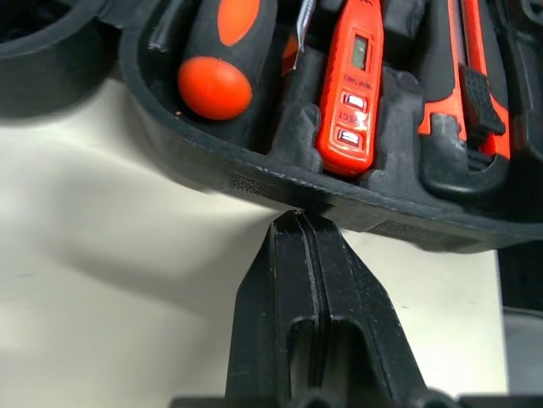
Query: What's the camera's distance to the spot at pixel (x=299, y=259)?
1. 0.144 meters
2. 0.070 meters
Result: 2
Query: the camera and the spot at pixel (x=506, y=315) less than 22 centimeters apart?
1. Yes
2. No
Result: 1
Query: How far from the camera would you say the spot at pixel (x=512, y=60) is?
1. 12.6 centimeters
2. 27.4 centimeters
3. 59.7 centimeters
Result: 1
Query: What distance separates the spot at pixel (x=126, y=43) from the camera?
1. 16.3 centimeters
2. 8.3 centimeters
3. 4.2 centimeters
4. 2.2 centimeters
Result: 2
